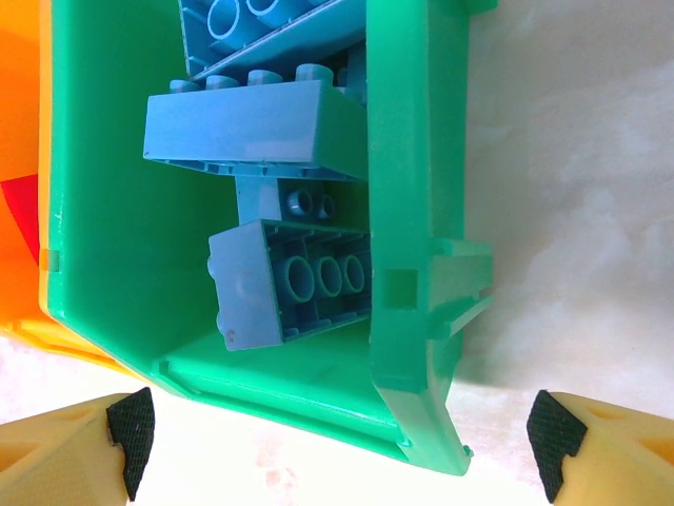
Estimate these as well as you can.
the adjoining orange bin at <24, 322> or the blue lego at <300, 129> closer to fingers
Answer:
the blue lego
Sideways distance, fingertips to the blue plastic brick at <291, 281>? Give it in centimetres.
Answer:
1.3 cm left
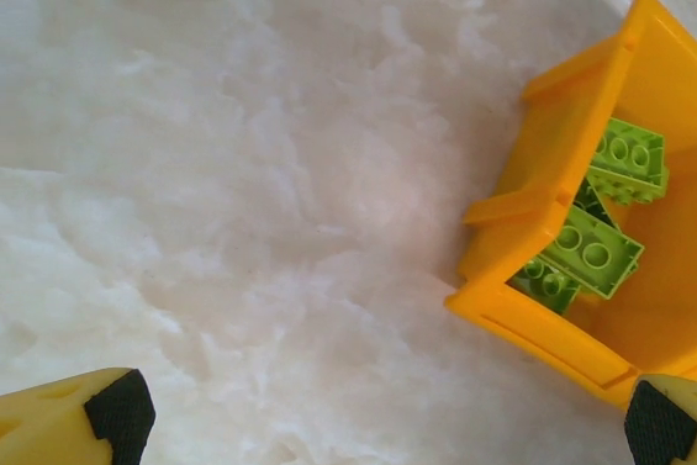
Sideways distance, fingertips to the orange bin at <675, 320>? Give it in centimetres.
Answer:
15.3 cm right
